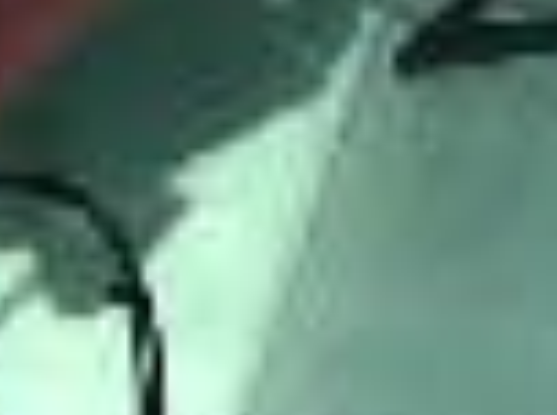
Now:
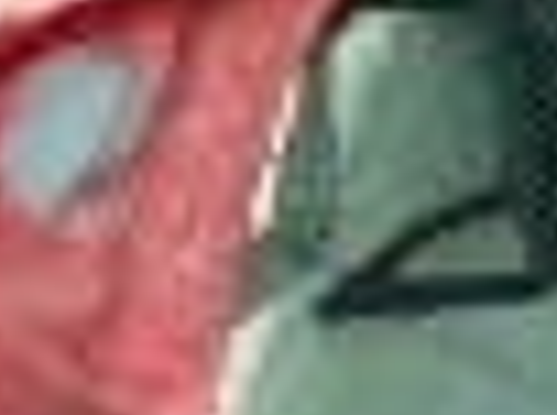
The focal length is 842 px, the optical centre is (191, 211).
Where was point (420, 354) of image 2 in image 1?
[507, 103]
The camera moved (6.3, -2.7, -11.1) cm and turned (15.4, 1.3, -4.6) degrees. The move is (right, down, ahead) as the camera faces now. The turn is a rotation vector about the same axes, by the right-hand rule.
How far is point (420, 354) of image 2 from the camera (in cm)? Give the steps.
In image 1: (507, 103)
Lens distortion: too large to triangulate
Estimated depth ≈ 115.6 cm
